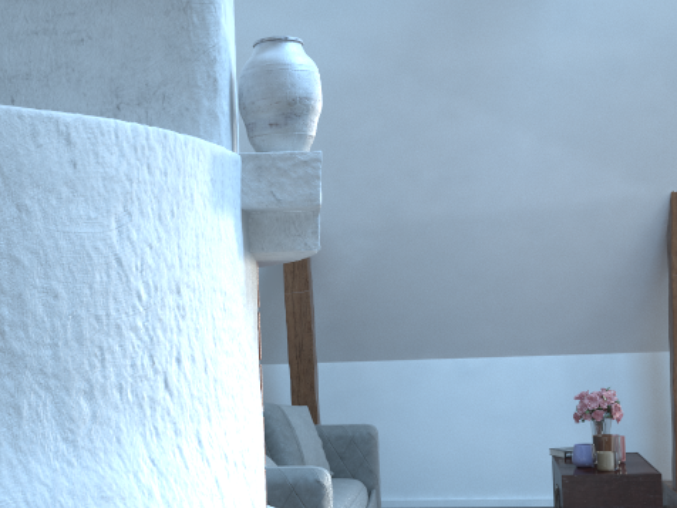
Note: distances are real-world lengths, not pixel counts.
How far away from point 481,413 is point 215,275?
5.62 meters

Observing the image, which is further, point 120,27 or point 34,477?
point 120,27

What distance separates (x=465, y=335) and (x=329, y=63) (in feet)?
6.86

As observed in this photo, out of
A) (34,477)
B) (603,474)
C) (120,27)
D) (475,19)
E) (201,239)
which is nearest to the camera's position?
(34,477)

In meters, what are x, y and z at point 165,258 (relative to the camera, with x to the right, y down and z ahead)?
(-0.34, 0.01, 2.49)

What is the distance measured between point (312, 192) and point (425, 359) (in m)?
5.33

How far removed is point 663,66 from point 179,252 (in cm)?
481

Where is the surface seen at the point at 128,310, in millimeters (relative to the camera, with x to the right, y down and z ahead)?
(-399, 108, 2374)

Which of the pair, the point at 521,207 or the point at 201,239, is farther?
the point at 521,207

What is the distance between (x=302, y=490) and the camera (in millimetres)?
5019

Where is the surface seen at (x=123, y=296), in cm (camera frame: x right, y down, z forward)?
(-41, 8, 236)

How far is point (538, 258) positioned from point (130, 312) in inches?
216

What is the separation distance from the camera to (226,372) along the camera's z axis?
2.73m

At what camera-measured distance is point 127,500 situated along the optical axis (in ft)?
7.38

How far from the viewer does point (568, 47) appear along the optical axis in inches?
267

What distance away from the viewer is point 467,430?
8.12 meters

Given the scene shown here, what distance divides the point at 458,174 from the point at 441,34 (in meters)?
0.89

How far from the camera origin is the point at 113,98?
2.94m

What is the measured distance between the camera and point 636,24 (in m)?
6.67

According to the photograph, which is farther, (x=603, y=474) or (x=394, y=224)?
(x=394, y=224)

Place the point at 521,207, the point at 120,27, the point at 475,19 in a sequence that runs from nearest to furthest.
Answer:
the point at 120,27 → the point at 475,19 → the point at 521,207

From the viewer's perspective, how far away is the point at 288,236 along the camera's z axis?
3.06 metres

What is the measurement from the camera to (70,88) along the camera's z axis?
9.69 feet
